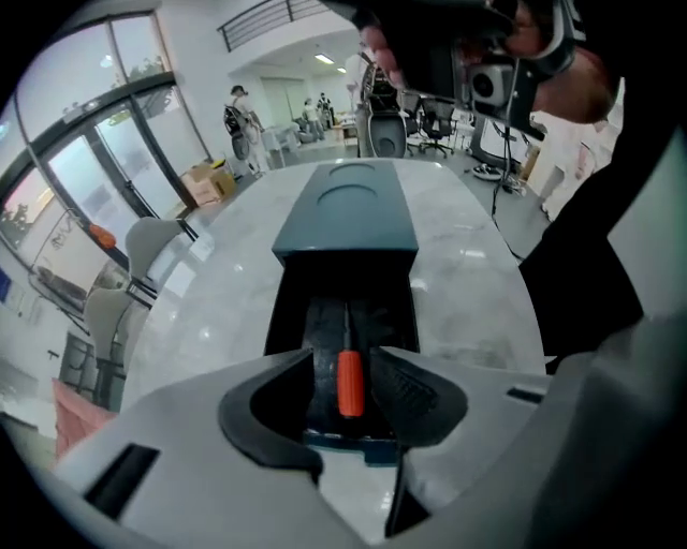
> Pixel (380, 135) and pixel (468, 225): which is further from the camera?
pixel (380, 135)
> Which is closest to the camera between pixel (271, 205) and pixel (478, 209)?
pixel (478, 209)
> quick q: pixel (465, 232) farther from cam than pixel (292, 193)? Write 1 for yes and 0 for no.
0
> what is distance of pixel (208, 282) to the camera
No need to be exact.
roughly 0.24 metres
